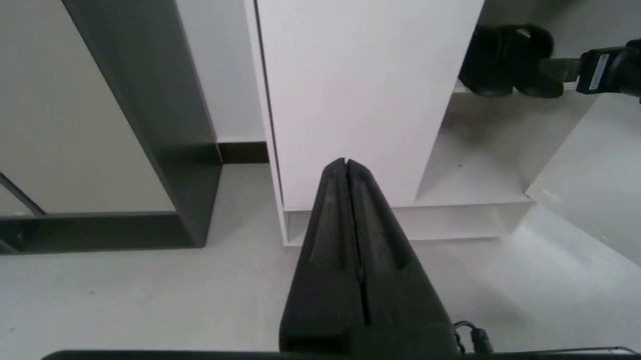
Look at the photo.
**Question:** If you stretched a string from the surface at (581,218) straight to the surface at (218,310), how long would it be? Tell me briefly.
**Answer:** About 66 centimeters apart.

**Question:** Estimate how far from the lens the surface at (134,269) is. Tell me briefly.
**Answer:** 66 centimeters or so.

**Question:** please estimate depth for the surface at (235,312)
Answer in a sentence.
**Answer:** It's 61 centimeters away.

